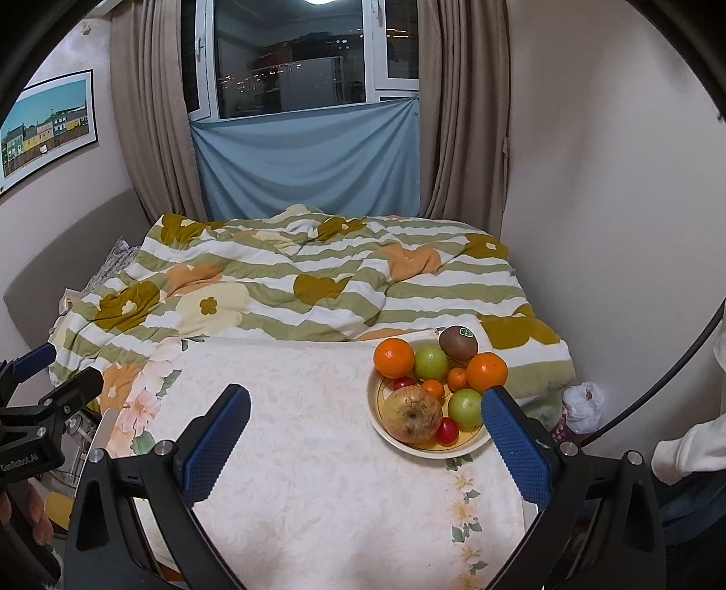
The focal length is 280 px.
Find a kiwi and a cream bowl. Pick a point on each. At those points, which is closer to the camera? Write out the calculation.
Kiwi: at (458, 341), depth: about 37.4 cm
Cream bowl: at (375, 418), depth: about 33.5 cm
Comparison: 33.5 < 37.4
Answer: cream bowl
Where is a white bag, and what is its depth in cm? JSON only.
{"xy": [583, 404], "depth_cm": 58.2}
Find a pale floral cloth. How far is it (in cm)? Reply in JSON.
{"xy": [309, 436], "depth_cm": 34.6}
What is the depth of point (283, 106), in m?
1.174
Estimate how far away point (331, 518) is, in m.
0.259
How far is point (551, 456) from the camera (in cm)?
6.1
